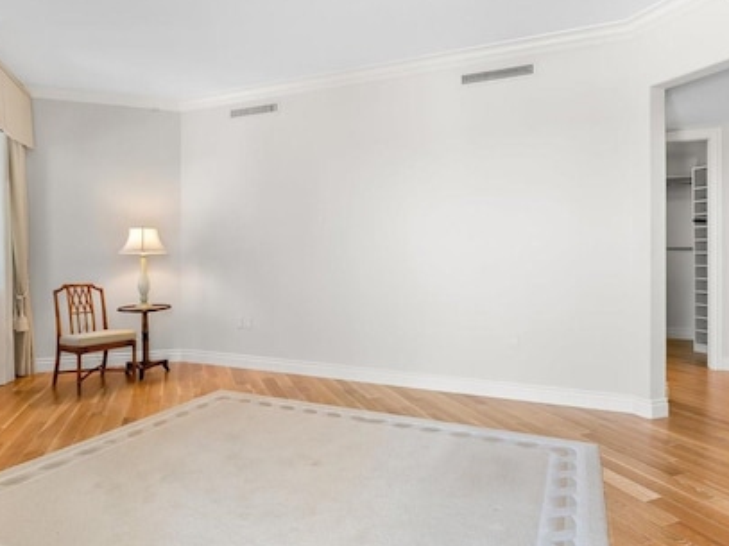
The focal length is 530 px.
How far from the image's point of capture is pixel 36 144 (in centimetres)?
549

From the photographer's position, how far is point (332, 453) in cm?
319

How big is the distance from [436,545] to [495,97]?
3.52 metres

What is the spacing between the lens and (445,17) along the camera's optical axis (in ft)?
12.4

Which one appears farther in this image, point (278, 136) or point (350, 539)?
point (278, 136)

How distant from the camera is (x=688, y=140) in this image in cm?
612

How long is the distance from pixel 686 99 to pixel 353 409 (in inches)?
167

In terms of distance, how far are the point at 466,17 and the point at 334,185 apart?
6.56 ft

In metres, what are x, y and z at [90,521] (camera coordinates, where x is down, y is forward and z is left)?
(1.08, 2.38, 1.19)

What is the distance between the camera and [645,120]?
3.85m

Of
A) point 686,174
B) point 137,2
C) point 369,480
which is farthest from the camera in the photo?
point 686,174

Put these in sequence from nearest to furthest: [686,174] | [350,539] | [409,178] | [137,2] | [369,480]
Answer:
1. [350,539]
2. [369,480]
3. [137,2]
4. [409,178]
5. [686,174]

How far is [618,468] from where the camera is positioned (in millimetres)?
2964

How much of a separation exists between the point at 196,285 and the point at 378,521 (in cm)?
418

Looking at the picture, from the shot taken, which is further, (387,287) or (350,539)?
(387,287)

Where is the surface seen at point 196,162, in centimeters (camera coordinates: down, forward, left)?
(-123, 588, 186)

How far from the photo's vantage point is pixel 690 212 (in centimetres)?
762

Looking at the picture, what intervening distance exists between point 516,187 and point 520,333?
1.22 metres

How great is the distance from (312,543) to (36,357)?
4.58m

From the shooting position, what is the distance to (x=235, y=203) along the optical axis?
5684 millimetres

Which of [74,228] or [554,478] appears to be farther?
[74,228]

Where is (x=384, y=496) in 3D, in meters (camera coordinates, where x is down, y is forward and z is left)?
(1.08, 2.61, -0.10)

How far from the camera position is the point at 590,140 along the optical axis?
409 centimetres
